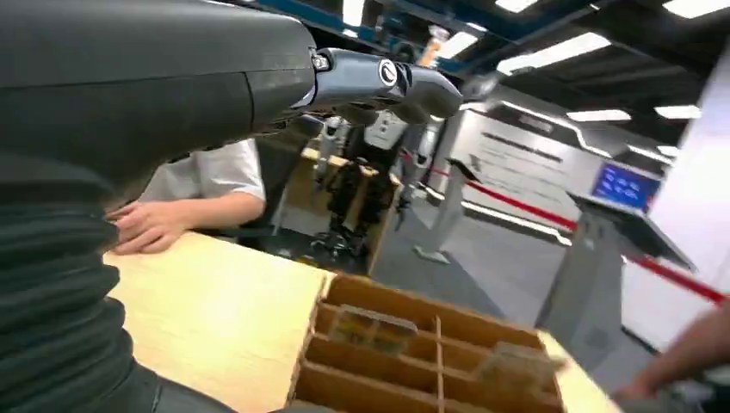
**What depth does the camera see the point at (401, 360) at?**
25.4 cm

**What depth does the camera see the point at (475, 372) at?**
25.9 cm

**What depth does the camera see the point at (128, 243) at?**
48.7 cm

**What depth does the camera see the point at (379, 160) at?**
180.8 cm

